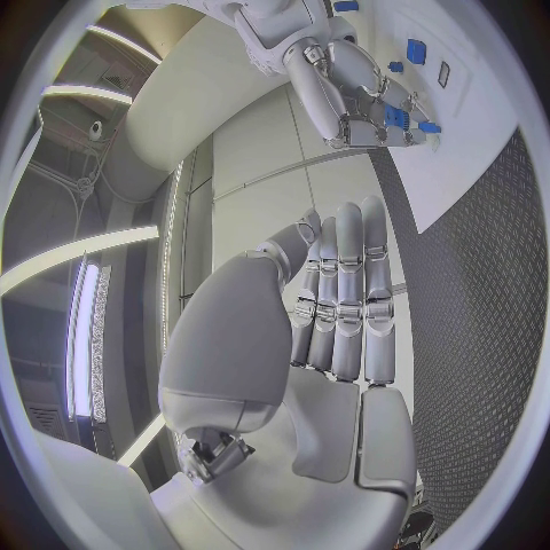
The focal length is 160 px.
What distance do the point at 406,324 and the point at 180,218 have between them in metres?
2.004

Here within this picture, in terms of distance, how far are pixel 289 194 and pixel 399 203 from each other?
880 mm

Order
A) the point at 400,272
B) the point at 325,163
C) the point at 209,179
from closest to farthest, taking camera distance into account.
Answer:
the point at 400,272 → the point at 325,163 → the point at 209,179

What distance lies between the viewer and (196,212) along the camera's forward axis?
1400mm

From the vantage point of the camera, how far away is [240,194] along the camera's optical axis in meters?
1.149

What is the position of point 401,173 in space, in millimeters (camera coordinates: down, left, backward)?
(-138, -214, -193)

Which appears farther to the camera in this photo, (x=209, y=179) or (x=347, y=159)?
(x=209, y=179)

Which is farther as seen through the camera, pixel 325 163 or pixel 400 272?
pixel 325 163

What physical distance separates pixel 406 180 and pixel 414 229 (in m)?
0.070

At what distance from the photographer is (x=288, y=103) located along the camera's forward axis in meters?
1.016

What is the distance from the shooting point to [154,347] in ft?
3.795

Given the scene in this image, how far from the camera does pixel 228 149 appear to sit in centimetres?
120.8

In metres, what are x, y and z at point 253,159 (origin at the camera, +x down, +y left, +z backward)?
(-0.743, 0.191, -1.119)

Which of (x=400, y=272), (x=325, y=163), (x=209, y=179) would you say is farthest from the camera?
(x=209, y=179)

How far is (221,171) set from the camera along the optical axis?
1.217 metres

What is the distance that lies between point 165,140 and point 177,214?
642 mm

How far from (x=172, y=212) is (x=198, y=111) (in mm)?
799

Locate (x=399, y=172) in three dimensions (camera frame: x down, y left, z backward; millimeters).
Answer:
(-143, -215, -199)

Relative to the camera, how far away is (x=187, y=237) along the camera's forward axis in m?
1.427

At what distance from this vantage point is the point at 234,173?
1169 mm

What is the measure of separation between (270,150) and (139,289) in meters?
1.673

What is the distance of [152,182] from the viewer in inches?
43.95

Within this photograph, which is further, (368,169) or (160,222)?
(160,222)
